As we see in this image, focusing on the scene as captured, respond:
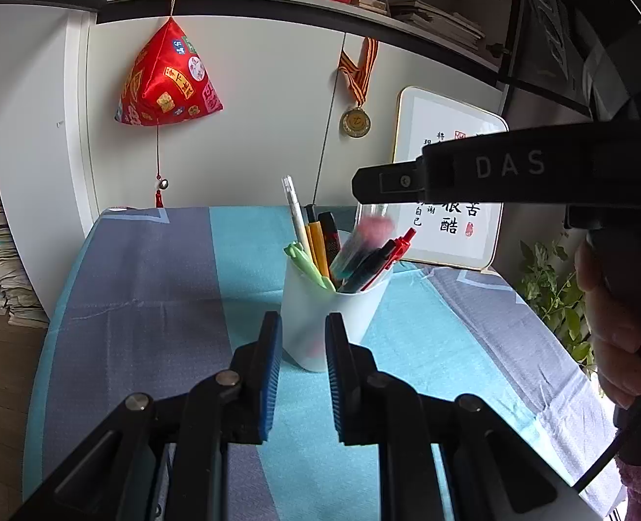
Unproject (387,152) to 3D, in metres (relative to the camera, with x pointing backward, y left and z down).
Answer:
(-0.686, -0.166, -0.261)

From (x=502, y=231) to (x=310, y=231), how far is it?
0.85 metres

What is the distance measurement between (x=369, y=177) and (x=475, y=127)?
344 millimetres

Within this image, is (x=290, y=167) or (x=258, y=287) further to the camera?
(x=290, y=167)

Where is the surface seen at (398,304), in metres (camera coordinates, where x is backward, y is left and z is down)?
(-0.326, -0.087, 0.049)

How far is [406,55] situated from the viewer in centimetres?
54.1

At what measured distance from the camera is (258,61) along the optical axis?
0.47 metres

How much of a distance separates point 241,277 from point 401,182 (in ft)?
0.76

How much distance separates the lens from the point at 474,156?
61 millimetres

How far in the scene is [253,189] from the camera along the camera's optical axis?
0.64 meters

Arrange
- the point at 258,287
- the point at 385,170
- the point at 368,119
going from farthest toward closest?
the point at 368,119, the point at 258,287, the point at 385,170

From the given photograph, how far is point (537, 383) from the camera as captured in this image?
25.0cm

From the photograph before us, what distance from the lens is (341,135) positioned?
2.049 ft

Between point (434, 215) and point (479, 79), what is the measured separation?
1.884 ft

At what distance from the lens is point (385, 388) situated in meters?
0.08

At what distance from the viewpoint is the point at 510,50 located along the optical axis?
22.53 inches

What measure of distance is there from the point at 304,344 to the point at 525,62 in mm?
943

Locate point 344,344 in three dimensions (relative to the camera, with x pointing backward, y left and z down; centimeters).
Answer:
(-10.0, -0.8, 2.9)

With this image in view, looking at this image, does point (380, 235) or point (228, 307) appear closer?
point (380, 235)

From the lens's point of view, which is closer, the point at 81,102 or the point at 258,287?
the point at 258,287

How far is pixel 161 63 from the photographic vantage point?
1.073ft

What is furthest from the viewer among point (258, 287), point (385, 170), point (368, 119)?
point (368, 119)

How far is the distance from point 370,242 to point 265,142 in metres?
0.49
